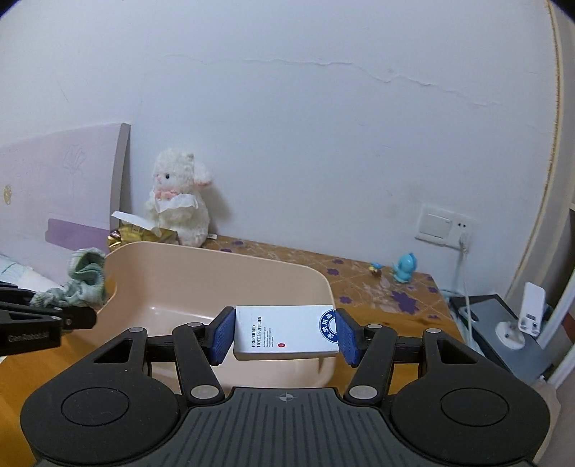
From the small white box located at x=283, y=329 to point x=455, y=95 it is 25.4 in.
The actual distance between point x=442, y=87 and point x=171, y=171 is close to 25.2 in.
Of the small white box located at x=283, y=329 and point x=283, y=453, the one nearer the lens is point x=283, y=453.
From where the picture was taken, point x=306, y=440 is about 1.7 in away.
